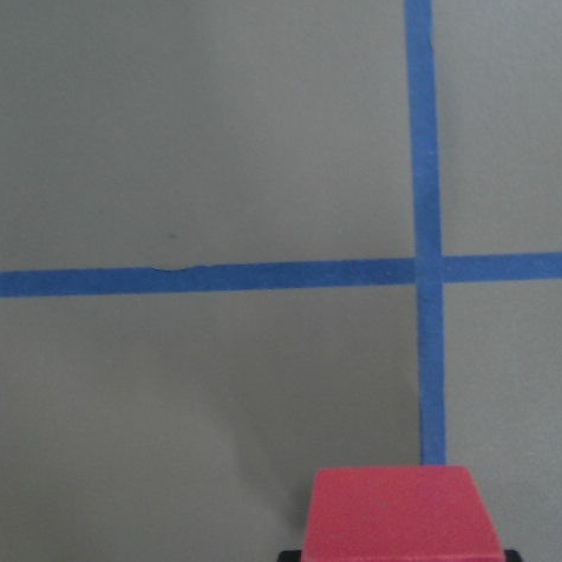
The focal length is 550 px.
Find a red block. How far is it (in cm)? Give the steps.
Position in the image: (422, 514)
Opposite edges: (309, 514), (487, 514)
Size in pixels = 487 − 309 = 178 px
Actual size ≈ 4.8 cm
Depth = focal length × actual size / size in pixels = 550 × 4.8 / 178 = 14.8 cm
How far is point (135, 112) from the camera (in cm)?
20.8
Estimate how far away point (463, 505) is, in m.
0.15
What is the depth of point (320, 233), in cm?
21.1
